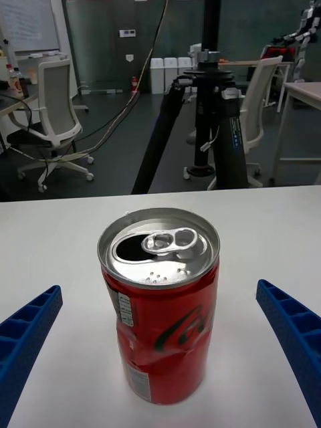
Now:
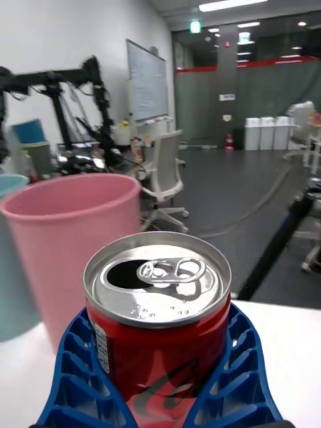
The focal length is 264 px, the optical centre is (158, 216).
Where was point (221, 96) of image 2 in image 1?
[121, 32]
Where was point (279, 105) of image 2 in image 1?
[181, 45]
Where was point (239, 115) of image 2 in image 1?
[141, 54]
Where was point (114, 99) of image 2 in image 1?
out of view
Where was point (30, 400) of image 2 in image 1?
out of view
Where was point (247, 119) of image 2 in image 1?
[152, 59]
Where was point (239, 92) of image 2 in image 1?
[140, 28]
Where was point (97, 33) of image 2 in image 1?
out of view
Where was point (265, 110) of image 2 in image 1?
[167, 49]
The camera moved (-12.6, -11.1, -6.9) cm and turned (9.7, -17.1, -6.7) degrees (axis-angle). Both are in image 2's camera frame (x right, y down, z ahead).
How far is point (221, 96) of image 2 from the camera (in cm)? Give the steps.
In image 1: (121, 32)
Lens distortion: small
Corrected for the turn = (121, 32) rotated by (-9.7, 17.1, 6.7) degrees = (218, 92)
Parallax in y = 92 - 96 = -4 px, too small to triangulate
Depth ≈ 612.1 cm
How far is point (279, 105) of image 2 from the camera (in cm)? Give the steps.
In image 1: (181, 45)
Lens distortion: small
Corrected for the turn = (181, 45) rotated by (-9.7, 17.1, 6.7) degrees = (277, 100)
Parallax in y = 100 - 105 = -5 px, too small to triangulate
Depth ≈ 568.7 cm
